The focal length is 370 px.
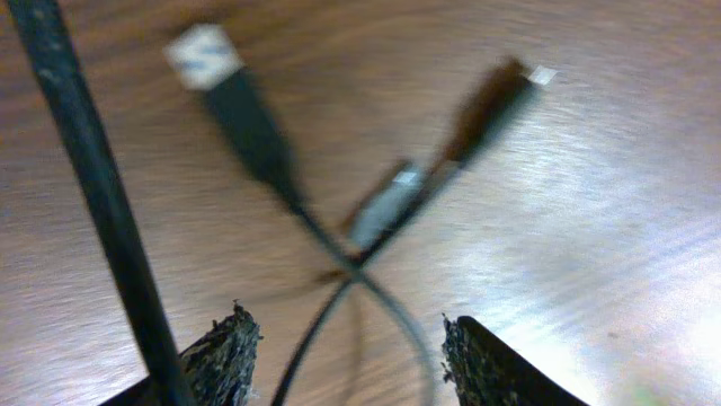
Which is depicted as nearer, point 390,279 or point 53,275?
point 53,275

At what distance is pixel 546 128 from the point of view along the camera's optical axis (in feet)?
0.442

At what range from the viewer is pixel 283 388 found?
0.152m

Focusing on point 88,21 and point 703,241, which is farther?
point 703,241

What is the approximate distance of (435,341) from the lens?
166 millimetres

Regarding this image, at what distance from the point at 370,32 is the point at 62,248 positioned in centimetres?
10.9

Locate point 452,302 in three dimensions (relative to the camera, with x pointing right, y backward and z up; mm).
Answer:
(40, -159, -43)

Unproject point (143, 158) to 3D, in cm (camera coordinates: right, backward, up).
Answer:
(-6.1, -10.2, 1.3)

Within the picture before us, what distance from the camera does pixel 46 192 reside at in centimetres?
9.9

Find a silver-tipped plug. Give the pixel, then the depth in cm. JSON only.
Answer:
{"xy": [208, 56], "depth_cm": 9.6}

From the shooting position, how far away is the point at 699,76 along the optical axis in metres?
0.145

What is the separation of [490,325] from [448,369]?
0.099 ft

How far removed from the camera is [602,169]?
0.494 feet

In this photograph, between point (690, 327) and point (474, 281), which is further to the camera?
point (690, 327)

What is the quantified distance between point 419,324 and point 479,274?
3.4cm

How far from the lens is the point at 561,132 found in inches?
5.42

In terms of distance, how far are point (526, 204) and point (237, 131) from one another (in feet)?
0.370

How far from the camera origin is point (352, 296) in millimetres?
142
